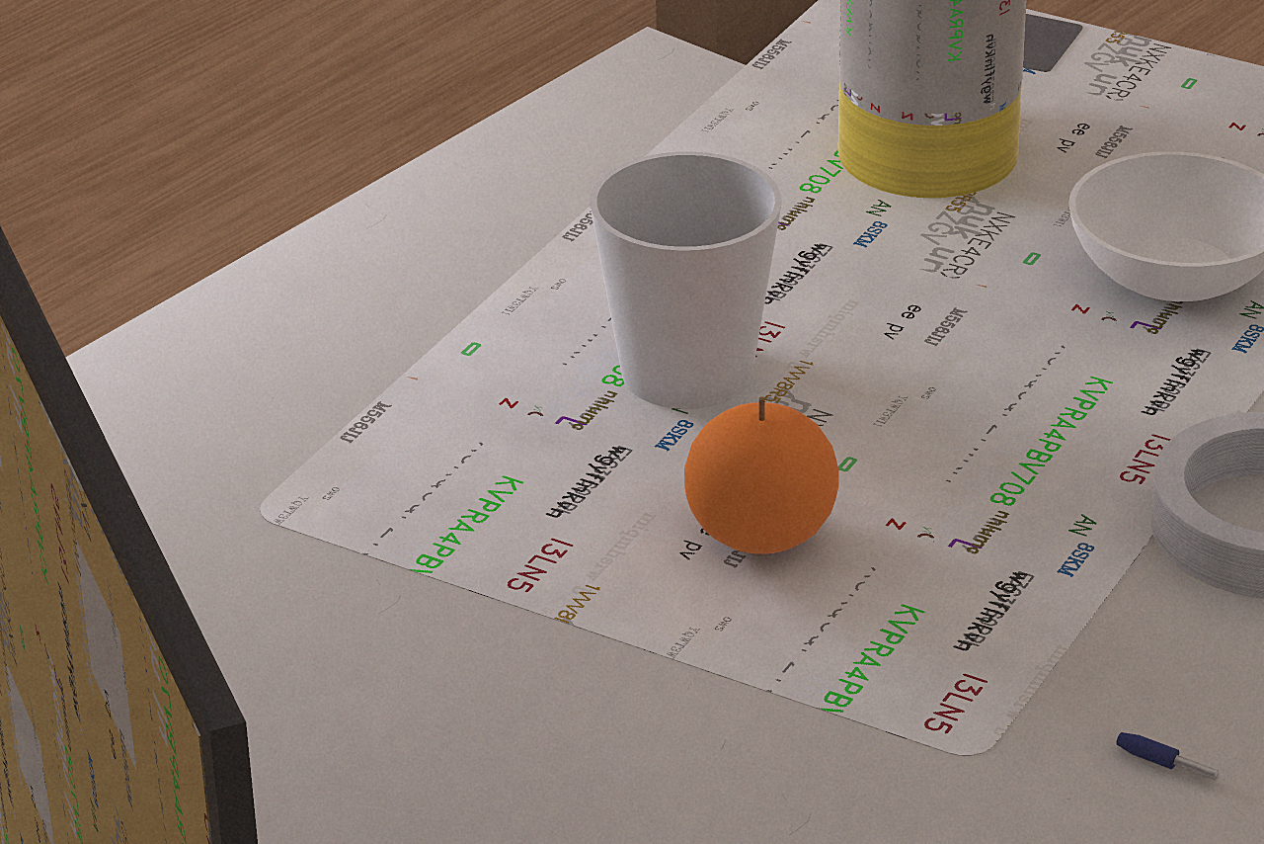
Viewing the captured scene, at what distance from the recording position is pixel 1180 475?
1.504 metres

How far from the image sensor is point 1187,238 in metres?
1.697

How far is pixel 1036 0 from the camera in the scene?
3.184 meters

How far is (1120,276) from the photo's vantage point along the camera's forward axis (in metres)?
1.640

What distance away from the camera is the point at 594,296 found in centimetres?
167.1

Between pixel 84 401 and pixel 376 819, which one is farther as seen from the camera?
pixel 376 819

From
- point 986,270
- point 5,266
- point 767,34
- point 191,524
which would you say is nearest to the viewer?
point 5,266

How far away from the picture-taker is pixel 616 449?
1.569 metres

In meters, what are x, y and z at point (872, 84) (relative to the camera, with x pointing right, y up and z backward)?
(0.114, 0.160, -1.717)

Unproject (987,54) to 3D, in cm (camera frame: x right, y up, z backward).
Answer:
(16.7, 17.2, -170.2)

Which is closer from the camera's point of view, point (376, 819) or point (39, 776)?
point (39, 776)

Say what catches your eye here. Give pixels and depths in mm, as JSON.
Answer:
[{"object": "cup", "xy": [686, 293], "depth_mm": 1549}]

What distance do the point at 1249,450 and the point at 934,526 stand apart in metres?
0.140

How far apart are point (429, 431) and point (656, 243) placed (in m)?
0.134

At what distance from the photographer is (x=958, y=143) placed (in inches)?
67.85

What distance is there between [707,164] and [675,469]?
5.58 inches

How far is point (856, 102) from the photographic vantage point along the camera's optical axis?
1732 mm

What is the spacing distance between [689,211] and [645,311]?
0.070 meters
